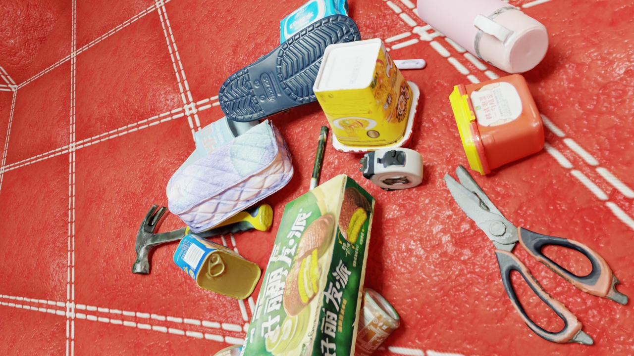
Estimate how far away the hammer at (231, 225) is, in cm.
77.7
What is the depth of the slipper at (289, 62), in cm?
72.2
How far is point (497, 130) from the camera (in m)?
0.452
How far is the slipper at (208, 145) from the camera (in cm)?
81.6
